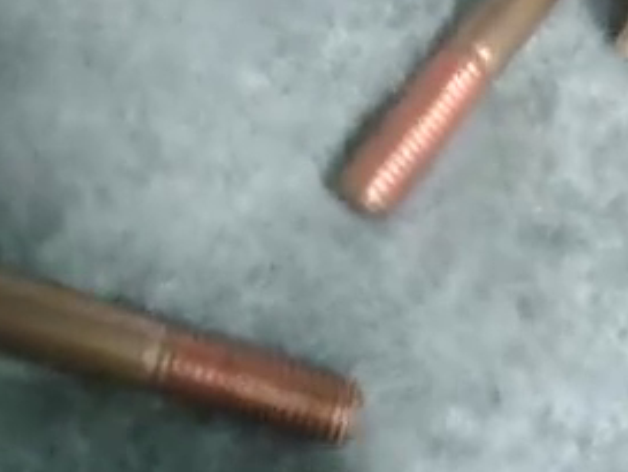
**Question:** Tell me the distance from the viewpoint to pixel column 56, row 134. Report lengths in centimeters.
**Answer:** 15.1 cm, roughly.

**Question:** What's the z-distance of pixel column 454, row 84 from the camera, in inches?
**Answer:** Roughly 6.1 in from the viewpoint.

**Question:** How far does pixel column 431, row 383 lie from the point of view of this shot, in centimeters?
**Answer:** I'd estimate 14.3 cm.

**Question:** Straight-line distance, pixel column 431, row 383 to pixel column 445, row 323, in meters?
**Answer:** Around 0.009 m, point to point.

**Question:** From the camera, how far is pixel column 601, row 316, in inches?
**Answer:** Somewhere near 5.9 in.

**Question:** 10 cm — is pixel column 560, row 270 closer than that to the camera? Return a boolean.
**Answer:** False

